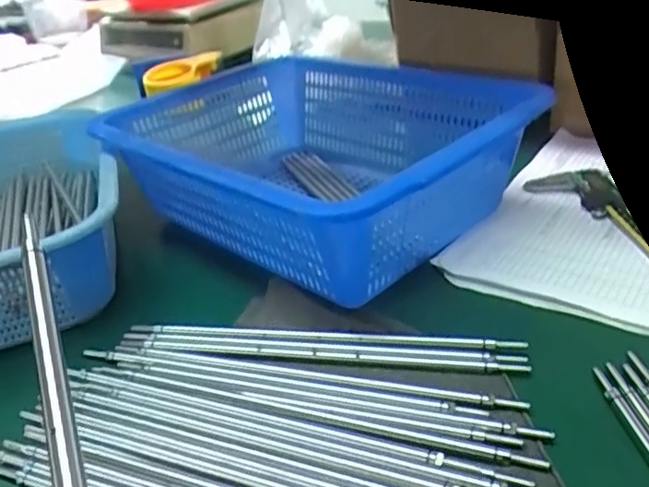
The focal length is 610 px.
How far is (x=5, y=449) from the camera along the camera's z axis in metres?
0.355

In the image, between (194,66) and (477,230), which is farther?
(194,66)

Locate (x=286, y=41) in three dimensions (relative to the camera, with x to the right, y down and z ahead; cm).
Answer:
(-6.3, -33.3, 100.3)

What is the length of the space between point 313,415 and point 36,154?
1.476ft

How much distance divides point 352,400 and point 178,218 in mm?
279

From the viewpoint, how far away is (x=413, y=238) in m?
0.448

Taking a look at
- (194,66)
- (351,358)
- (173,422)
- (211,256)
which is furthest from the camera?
(194,66)

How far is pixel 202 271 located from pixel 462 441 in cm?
32.9

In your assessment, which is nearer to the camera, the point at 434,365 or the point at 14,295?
the point at 434,365

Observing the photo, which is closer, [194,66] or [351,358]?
[351,358]

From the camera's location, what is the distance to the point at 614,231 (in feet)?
1.586

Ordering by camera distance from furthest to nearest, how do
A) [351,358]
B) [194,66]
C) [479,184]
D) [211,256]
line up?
[194,66]
[211,256]
[479,184]
[351,358]

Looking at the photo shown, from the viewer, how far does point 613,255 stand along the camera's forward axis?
0.457 meters

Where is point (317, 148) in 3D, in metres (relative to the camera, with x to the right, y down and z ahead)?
(-0.008, -0.104, 0.666)

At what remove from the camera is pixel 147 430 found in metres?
0.358

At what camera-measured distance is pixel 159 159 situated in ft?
1.577

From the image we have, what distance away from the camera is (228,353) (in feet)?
1.375

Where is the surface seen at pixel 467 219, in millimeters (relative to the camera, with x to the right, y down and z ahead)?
(119, -20, 502)

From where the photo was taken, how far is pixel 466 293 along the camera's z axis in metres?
0.457

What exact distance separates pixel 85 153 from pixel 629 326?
519mm

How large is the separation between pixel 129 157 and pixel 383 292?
0.245m

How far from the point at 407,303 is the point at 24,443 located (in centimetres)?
27.4

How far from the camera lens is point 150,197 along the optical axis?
1.875 ft
